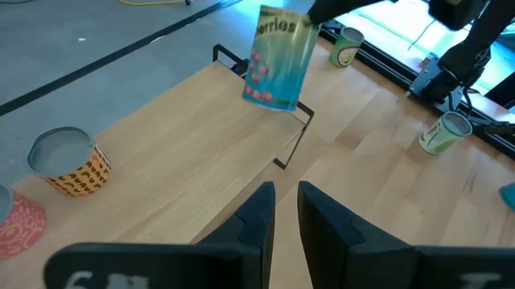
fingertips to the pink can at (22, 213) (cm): 24.2 to the left; 9.0 down; 11.6 forward
